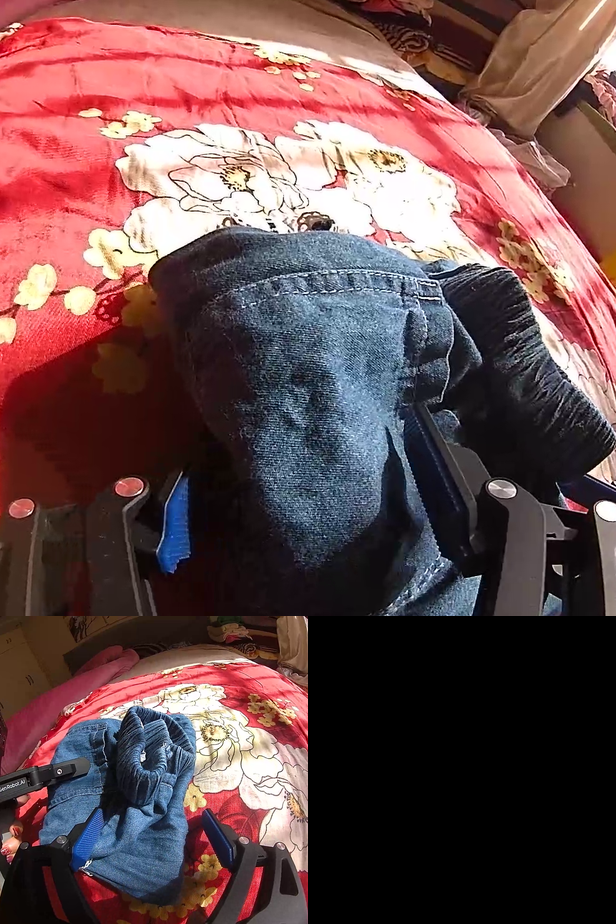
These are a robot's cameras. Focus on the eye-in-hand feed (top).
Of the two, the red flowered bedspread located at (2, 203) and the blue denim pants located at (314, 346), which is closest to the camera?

The blue denim pants

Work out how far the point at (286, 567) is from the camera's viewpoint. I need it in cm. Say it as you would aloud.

Eight centimetres

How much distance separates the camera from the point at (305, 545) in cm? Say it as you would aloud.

Eight centimetres

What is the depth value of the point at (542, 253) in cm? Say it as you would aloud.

Thirty-four centimetres

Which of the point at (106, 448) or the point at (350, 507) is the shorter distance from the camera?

The point at (350, 507)

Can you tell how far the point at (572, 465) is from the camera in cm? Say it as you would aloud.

Twelve centimetres

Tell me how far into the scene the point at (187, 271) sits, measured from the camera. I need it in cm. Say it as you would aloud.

Eleven centimetres

